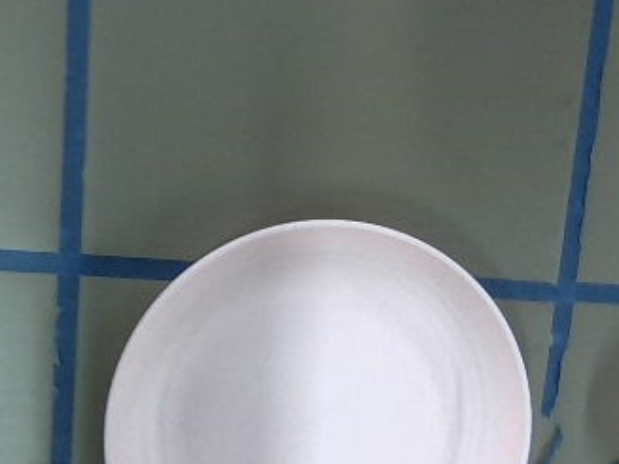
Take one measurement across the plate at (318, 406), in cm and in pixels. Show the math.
Real span: about 19.9 cm
Opposite edges: (105, 430), (529, 430)
Span in pixels = 529 - 105 = 424 px
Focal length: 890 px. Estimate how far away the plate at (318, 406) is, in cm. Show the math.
Distance from the camera = focal length * real span / span in pixels = 890 * 19.9 / 424 = 41.8 cm
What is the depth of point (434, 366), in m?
0.43
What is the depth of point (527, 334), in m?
0.44
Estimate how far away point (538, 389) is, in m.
0.45
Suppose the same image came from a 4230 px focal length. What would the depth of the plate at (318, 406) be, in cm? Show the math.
Distance from the camera = focal length * real span / span in pixels = 4230 * 19.9 / 424 = 198.5 cm
